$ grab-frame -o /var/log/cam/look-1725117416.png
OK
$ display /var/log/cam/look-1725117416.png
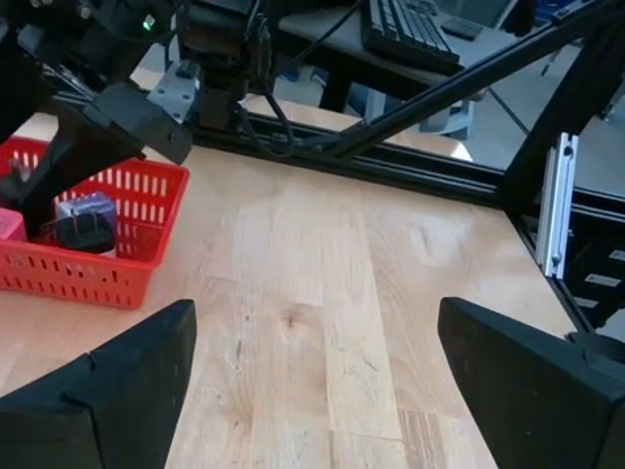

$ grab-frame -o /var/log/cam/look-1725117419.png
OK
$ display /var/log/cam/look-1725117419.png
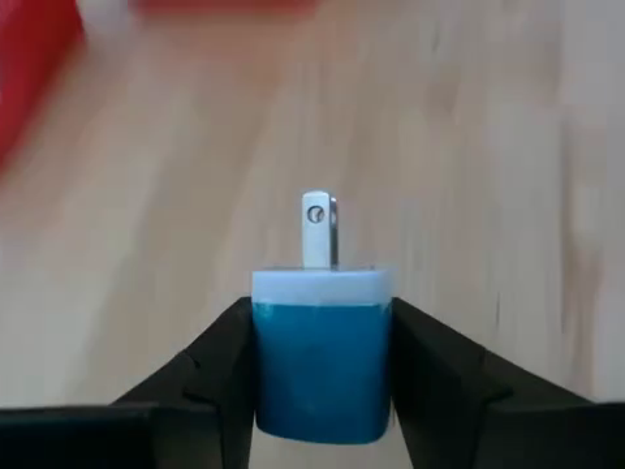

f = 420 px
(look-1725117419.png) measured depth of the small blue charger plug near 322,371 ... 3 inches
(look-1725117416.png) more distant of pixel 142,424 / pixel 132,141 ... pixel 132,141
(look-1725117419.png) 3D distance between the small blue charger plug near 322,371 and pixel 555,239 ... 5 inches
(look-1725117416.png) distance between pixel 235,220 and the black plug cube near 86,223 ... 5 inches
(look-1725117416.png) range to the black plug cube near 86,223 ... 11 inches
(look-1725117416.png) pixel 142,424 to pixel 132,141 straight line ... 8 inches
